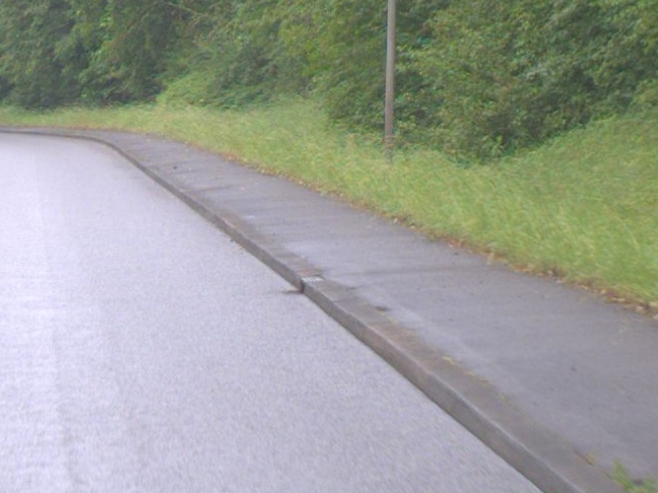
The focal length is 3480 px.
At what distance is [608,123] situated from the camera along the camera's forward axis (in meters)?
41.3

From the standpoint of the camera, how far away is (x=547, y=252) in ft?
75.3

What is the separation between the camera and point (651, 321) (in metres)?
18.0

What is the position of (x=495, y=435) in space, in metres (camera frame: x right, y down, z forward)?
(0.66, 0.75, 14.12)

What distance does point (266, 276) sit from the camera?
24.9 meters

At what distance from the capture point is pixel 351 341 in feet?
61.7

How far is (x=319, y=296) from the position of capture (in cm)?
2235

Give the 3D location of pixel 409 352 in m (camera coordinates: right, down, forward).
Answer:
(0.41, 0.53, 17.73)

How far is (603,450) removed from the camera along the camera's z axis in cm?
1280

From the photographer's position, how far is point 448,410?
1502 cm

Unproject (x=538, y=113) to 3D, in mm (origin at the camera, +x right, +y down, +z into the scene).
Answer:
(2529, -1600, 42300)

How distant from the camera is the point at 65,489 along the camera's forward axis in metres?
12.5
